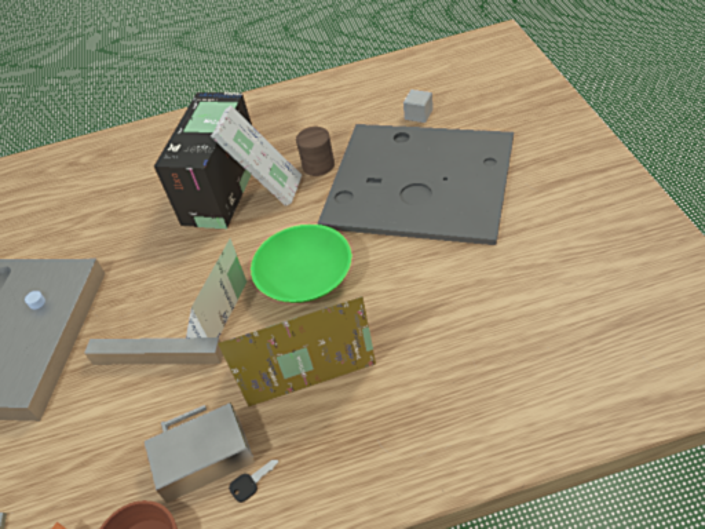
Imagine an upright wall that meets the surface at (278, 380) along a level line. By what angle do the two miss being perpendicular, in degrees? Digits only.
90
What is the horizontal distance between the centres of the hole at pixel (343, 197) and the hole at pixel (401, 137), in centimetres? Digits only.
11
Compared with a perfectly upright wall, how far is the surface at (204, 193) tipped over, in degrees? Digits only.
0
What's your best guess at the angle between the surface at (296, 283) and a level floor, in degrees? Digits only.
0
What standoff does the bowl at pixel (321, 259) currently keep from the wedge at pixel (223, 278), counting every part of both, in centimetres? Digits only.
1
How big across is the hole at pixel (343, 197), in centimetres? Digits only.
2
